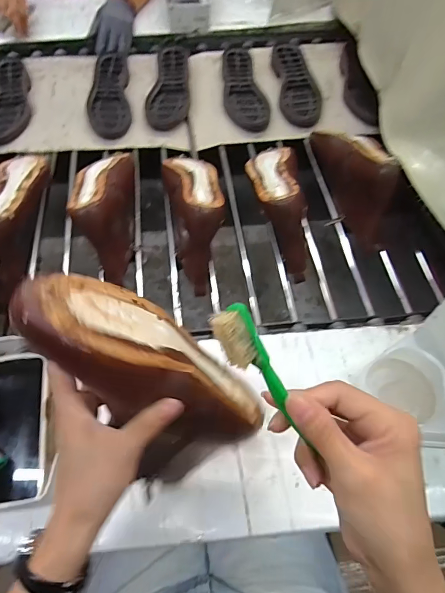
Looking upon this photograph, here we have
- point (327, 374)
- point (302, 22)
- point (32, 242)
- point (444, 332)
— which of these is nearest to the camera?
point (444, 332)

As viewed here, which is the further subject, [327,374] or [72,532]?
[327,374]

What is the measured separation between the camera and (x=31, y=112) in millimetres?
860

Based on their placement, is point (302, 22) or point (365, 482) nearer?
point (365, 482)

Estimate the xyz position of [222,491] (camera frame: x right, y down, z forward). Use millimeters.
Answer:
(0, 221, 446)

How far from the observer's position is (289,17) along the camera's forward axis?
1.010 m

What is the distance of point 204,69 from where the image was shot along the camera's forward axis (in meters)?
0.913

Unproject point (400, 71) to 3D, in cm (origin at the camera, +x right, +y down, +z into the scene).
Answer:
(30.8, -38.9, 68.2)

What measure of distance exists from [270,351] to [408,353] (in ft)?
0.552

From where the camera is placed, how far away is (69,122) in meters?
0.838

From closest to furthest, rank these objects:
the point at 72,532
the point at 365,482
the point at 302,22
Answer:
1. the point at 365,482
2. the point at 72,532
3. the point at 302,22

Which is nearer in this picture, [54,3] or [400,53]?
[400,53]

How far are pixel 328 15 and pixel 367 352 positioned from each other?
0.930 metres

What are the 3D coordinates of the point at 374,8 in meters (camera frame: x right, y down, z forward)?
(0.308, -0.585, 0.802)

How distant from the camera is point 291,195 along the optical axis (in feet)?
1.882

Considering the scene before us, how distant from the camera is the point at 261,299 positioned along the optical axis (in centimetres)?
81.9

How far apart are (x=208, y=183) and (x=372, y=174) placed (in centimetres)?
26.0

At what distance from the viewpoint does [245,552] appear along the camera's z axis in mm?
473

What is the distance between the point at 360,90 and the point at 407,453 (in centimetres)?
83.2

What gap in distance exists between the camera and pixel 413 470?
225mm

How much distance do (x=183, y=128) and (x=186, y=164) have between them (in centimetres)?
20.5

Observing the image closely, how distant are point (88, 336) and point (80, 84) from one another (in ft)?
2.976

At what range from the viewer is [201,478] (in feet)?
1.483
